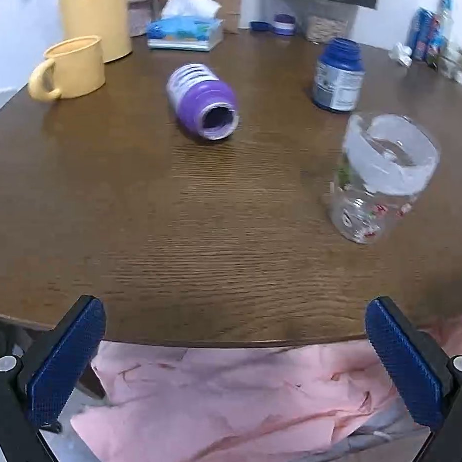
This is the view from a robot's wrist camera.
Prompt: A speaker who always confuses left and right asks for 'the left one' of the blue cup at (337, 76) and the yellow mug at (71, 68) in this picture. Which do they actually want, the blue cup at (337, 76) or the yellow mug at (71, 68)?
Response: The blue cup.

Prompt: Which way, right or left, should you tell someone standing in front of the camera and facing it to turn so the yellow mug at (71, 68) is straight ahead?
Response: Right.

